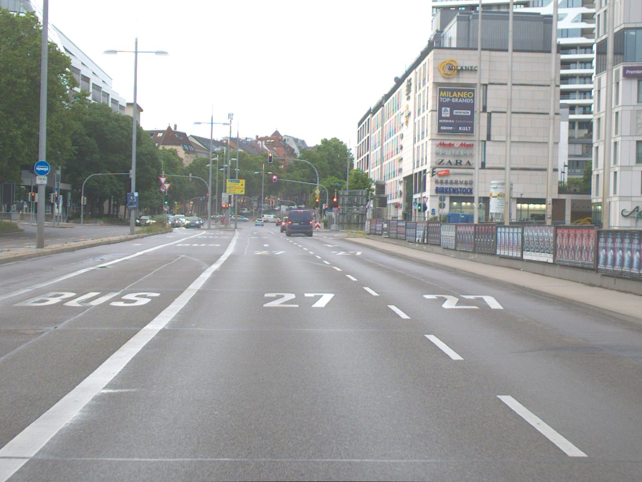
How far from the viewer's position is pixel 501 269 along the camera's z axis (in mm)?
35468

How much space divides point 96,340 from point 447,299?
9.96 metres

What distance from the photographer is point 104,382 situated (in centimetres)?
1259

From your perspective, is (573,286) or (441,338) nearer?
(441,338)

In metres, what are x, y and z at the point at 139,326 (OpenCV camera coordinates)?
(-2.46, 1.15, 18.57)

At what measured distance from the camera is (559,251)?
33004mm

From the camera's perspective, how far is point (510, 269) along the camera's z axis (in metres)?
35.5

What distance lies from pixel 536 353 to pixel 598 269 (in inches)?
566

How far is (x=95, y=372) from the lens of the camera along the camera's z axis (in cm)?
1325

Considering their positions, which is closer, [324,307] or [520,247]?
[324,307]

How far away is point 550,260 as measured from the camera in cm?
3442

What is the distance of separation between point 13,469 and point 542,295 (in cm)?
1970

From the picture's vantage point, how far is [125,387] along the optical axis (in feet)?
39.8

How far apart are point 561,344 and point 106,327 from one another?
6.03 metres

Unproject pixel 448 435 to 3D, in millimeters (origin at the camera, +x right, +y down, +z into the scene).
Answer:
(892, 1346, 9624)

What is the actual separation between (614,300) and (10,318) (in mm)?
9962

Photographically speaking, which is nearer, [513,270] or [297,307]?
[297,307]

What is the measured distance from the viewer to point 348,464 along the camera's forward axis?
8.42m

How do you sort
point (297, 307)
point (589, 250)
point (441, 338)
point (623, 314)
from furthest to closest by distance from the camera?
1. point (589, 250)
2. point (297, 307)
3. point (623, 314)
4. point (441, 338)

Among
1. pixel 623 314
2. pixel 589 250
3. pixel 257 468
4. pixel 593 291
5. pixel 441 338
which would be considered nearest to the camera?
pixel 257 468

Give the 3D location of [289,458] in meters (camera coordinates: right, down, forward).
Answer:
(-0.20, 1.35, 8.62)

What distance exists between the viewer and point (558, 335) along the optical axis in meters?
17.8

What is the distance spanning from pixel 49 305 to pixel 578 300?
912cm
